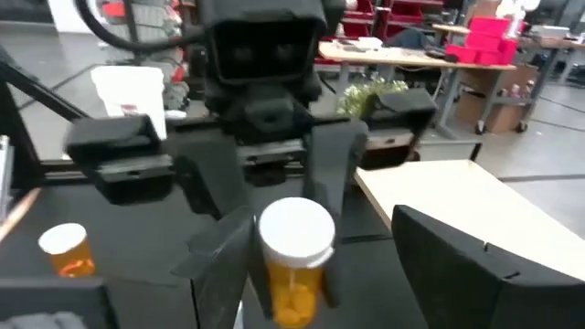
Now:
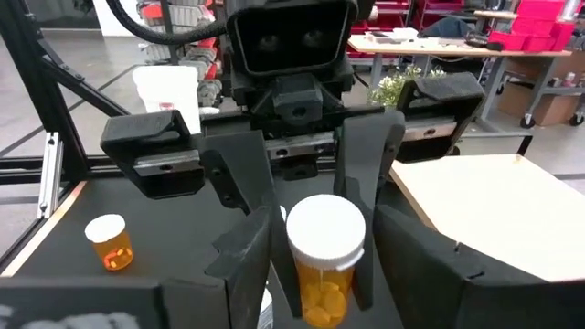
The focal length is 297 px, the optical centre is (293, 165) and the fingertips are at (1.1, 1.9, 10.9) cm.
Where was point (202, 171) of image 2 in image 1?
[171, 177]
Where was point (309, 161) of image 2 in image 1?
[278, 167]
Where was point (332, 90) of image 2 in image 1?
[301, 99]
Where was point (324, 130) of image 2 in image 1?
[294, 137]
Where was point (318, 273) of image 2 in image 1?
[289, 271]
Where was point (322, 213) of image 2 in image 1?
[293, 214]
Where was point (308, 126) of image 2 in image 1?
[278, 133]
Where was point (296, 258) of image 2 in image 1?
[267, 256]
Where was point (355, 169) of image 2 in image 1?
[323, 174]
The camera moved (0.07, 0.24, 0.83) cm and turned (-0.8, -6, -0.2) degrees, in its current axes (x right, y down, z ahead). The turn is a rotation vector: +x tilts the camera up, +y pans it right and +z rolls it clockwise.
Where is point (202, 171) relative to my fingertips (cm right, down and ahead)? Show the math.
In image 1: (171, 177)
Lens distortion: small
Without the rotation = (171, 177) rotated by (0.8, 6, 0.2) degrees = (206, 172)
Parallax in x = 206 - 202 = 4 px, too small to triangulate
Depth by eye ≈ 16.6 cm
Right of the camera = (x - centre x) · depth / focal length = (202 - 293) · 16.6 / 297 = -5.1 cm
Down from the camera = (y - centre y) · depth / focal length = (171 - 165) · 16.6 / 297 = 0.3 cm
Offset = (right, down, depth) - fingertips = (-5.1, 0.3, 16.6) - (1.1, 1.9, 10.9) = (-6.2, -1.6, 5.7) cm
If I closed now, would that point be between the fingertips? no
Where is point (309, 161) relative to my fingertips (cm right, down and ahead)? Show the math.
In image 1: (278, 167)
Lens distortion: small
Without the rotation = (278, 167) rotated by (0.8, 6, 0.2) degrees = (309, 163)
Parallax in y = 163 - 161 = 2 px, too small to triangulate
Depth by eye ≈ 17.3 cm
Right of the camera = (x - centre x) · depth / focal length = (309 - 293) · 17.3 / 297 = 0.9 cm
Down from the camera = (y - centre y) · depth / focal length = (161 - 165) · 17.3 / 297 = -0.2 cm
Offset = (right, down, depth) - fingertips = (0.9, -0.2, 17.3) - (1.1, 1.9, 10.9) = (-0.2, -2.1, 6.4) cm
If I closed now, would that point be between the fingertips? no
